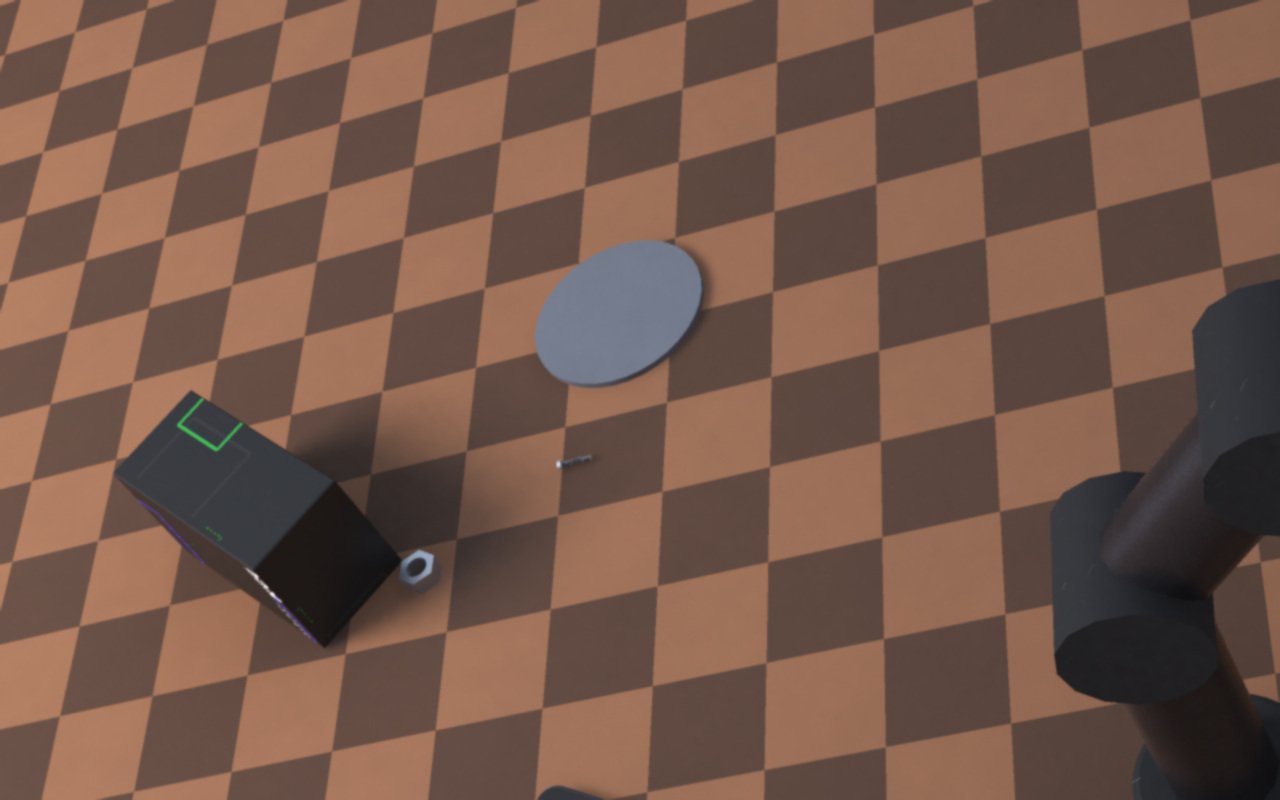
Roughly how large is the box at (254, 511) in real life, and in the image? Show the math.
Physical size ≈ 15.6 cm
Edge pixels: (147, 436), (372, 594)
Size in the image = sqrt((372 - 147)^2 + (594 - 436)^2) = 275 px
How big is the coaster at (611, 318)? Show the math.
Physical size ≈ 10.0 cm
Edge pixels: (542, 360), (697, 267)
Size in the image = sqrt((697 - 542)^2 + (360 - 267)^2) = 181 px
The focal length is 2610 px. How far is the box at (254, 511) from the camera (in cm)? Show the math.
Distance = focal length * physical size / size in the image = 2610 * 15.6 / 275 = 148.1 cm
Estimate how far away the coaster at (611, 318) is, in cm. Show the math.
Distance = focal length * physical size / size in the image = 2610 * 10.0 / 181 = 144.2 cm
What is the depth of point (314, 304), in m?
1.564
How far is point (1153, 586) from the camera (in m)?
0.946
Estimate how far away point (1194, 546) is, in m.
0.925
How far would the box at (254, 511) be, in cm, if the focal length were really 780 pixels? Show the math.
Distance = focal length * physical size / size in the image = 780 * 15.6 / 275 = 44.2 cm
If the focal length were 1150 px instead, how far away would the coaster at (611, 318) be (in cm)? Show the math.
Distance = focal length * physical size / size in the image = 1150 * 10.0 / 181 = 63.5 cm
